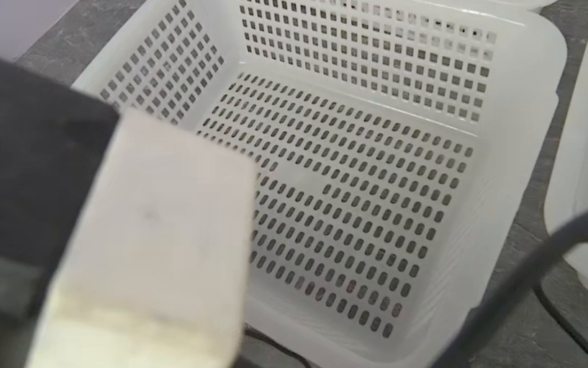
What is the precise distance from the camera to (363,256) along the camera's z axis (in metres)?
0.38

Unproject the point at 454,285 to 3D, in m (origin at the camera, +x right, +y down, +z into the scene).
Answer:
(0.085, 0.050, 0.256)

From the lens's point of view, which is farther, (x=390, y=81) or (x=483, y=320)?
(x=390, y=81)

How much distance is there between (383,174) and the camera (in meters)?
0.42

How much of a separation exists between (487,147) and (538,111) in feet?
0.33

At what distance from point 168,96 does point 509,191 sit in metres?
0.33

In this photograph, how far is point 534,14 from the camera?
33.1 cm

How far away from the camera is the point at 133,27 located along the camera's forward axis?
0.43 m

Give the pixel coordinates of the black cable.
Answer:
[494,302]

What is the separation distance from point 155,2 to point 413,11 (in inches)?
9.15

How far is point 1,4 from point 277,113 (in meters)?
0.44

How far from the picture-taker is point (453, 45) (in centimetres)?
37.4

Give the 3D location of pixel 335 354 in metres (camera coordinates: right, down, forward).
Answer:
(0.022, 0.082, 0.253)

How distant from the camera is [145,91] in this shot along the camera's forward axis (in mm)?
451

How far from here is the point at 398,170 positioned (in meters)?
0.41

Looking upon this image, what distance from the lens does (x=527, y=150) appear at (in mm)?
281

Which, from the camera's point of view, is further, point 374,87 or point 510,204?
point 374,87

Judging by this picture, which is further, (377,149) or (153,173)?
(377,149)
